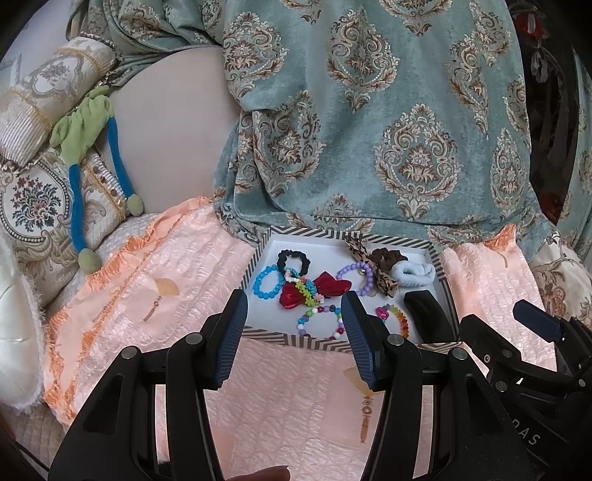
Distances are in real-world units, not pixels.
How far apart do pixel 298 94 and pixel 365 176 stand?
0.777 feet

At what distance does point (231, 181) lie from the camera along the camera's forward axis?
0.49m

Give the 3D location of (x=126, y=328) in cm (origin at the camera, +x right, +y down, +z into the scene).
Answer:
(-28.0, 14.4, 28.8)

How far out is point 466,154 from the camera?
0.37 metres

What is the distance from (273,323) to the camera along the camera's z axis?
0.31 meters

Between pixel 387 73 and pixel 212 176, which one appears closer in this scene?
pixel 387 73

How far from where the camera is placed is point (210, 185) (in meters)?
0.60

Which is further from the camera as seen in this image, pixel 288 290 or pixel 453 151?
pixel 453 151

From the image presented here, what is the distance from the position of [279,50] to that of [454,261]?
0.59 metres

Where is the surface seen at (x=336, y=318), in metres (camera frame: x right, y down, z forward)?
(0.063, 0.111, 0.318)

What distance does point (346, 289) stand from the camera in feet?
1.08

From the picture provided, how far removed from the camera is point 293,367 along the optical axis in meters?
0.26

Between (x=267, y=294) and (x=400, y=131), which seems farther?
(x=400, y=131)

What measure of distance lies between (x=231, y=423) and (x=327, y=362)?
144mm

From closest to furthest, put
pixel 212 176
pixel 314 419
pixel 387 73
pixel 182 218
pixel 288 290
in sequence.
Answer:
pixel 314 419
pixel 288 290
pixel 387 73
pixel 182 218
pixel 212 176

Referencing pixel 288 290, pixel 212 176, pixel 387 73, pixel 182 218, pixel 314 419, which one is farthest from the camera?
pixel 212 176

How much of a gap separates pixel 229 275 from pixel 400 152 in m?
0.43

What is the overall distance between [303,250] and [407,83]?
0.45 m

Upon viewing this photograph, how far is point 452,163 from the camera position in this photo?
0.40 meters

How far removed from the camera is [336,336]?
291mm

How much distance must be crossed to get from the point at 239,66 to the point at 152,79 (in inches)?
12.38

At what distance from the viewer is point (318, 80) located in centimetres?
40.3

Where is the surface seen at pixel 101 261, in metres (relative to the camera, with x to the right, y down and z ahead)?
(-0.507, 0.049, 0.444)
